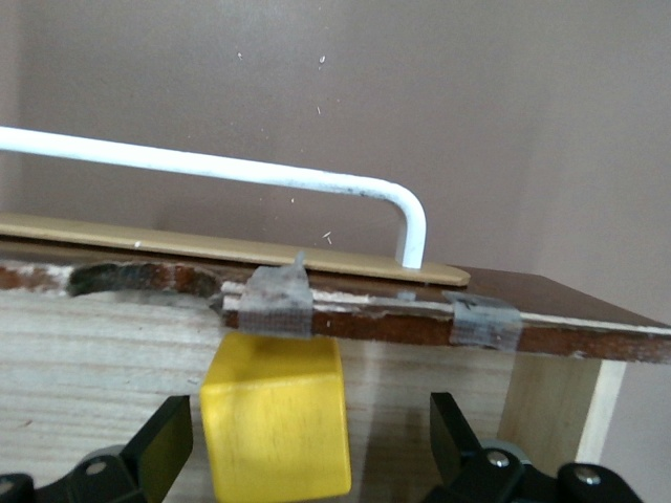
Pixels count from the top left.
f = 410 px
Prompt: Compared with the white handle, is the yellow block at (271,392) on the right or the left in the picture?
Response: right

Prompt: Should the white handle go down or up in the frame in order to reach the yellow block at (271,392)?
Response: down

